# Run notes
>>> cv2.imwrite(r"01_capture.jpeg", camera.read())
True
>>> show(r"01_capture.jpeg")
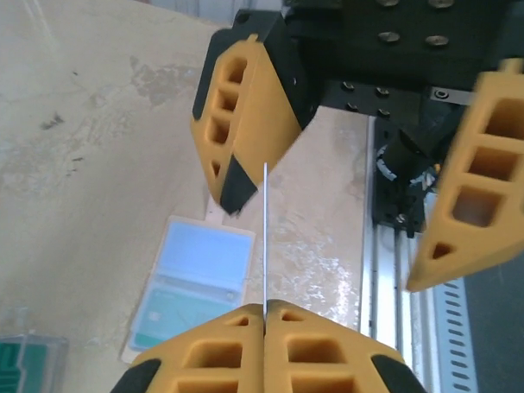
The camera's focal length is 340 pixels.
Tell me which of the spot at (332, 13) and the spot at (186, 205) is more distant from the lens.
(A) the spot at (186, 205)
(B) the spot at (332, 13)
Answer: (A) the spot at (186, 205)
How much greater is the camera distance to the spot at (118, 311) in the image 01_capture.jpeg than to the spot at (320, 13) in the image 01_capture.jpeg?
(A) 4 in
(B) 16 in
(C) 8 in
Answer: (C) 8 in
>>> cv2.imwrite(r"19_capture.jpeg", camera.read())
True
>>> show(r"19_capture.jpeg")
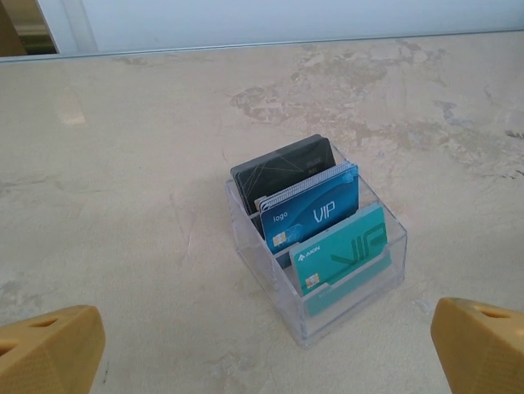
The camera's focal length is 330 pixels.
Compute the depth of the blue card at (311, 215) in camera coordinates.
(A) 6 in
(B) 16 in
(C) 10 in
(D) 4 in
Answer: (C) 10 in
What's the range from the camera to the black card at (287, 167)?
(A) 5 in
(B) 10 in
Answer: (B) 10 in
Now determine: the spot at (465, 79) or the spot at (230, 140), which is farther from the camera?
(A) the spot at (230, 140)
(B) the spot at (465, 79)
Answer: (B) the spot at (465, 79)
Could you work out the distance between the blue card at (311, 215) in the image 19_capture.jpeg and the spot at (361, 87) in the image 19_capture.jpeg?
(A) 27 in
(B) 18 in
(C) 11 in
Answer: (C) 11 in
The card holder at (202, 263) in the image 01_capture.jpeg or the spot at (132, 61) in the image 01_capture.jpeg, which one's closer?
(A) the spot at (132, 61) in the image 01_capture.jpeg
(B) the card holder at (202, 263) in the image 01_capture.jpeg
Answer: (B) the card holder at (202, 263) in the image 01_capture.jpeg
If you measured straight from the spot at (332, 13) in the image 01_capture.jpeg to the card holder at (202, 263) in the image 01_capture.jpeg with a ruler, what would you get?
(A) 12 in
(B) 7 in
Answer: (A) 12 in
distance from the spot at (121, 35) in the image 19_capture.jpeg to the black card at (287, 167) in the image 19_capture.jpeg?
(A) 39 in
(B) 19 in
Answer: (B) 19 in
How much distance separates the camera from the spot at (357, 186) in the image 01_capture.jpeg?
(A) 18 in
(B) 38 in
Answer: (A) 18 in
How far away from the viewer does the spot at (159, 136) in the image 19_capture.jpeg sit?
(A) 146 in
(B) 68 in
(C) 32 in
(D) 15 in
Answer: (D) 15 in
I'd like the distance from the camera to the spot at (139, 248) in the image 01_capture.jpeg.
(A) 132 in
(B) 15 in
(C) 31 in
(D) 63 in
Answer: (B) 15 in
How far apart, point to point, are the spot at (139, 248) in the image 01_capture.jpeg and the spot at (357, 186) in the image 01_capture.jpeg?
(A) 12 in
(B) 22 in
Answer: (A) 12 in
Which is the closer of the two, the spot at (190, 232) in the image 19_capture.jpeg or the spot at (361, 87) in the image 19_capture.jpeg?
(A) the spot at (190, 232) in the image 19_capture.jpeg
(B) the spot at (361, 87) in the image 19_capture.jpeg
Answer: (A) the spot at (190, 232) in the image 19_capture.jpeg
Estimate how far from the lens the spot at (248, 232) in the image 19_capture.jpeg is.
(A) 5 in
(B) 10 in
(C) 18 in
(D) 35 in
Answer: (B) 10 in
